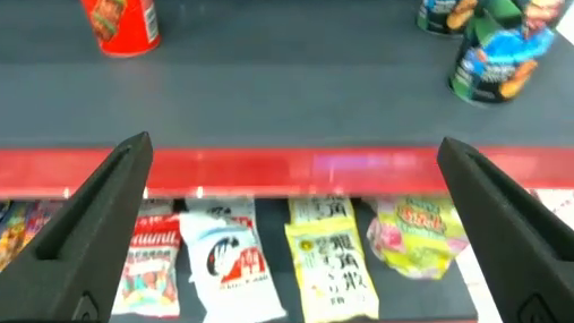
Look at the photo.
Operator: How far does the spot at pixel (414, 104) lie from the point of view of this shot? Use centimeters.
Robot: 33.7 cm.
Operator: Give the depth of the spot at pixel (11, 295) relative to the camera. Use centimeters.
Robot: 6.8 cm.
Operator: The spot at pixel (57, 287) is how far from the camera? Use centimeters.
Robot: 7.0 cm.
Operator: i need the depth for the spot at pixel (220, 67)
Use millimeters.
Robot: 367 mm.
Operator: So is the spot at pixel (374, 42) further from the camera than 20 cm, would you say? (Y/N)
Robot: Y.
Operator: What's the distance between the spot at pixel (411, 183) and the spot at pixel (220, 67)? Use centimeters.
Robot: 20.8 cm.
